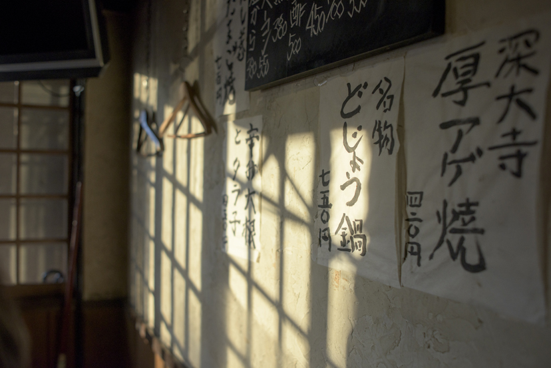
Operator: How long is the large white paper sign with calligraphy at (359,172) in reality? In centimetres, please.
Robot: 54
